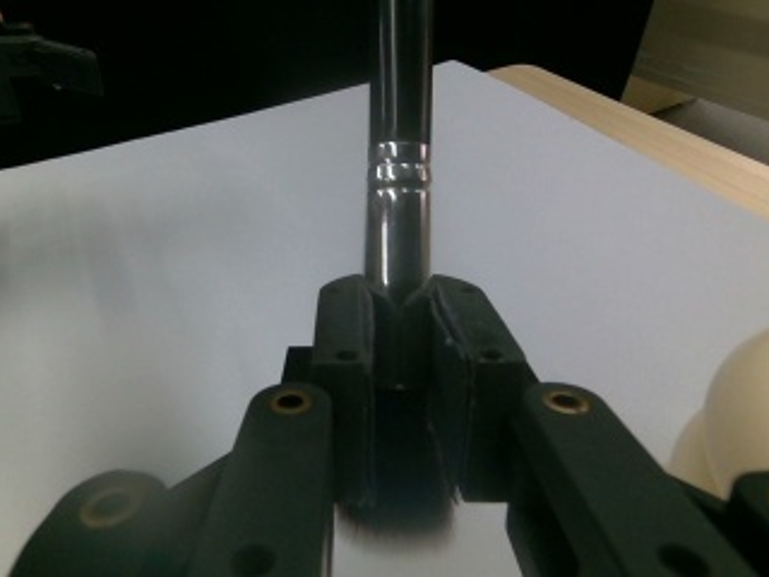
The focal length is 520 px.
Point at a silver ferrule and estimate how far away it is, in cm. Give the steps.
Position in the image: (397, 167)
Edge pixels: (397, 143), (397, 301)
Apparent size = 301 − 143 = 158 px
True size ≈ 2.4 cm
Depth = focal length × true size / apparent size = 520 × 2.4 / 158 = 7.9 cm
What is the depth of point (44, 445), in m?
0.254
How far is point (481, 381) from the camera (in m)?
0.071
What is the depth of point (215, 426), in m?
0.254
